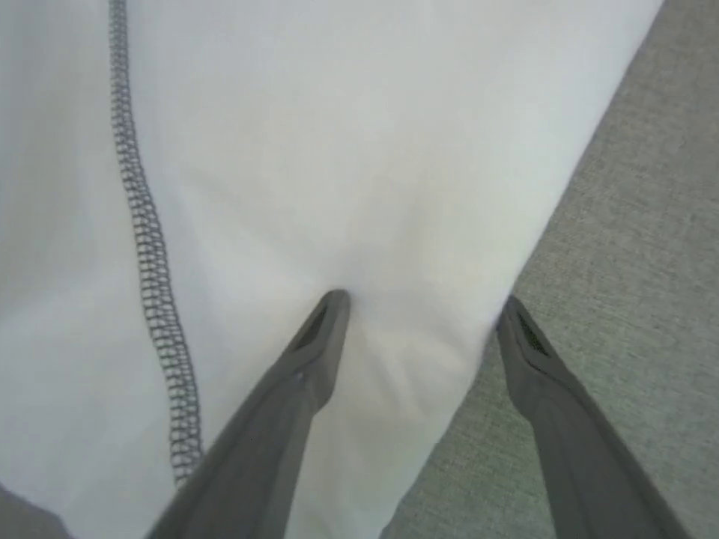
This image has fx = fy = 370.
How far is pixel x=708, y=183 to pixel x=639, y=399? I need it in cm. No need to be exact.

Estimated: 7 cm.

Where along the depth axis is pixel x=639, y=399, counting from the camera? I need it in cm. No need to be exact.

It's roughly 9 cm from the lens.

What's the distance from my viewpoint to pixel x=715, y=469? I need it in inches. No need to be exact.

3 in from the camera.

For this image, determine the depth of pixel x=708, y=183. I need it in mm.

92 mm from the camera.

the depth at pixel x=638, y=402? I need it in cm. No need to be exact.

Roughly 9 cm.

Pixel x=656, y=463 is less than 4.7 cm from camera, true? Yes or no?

No

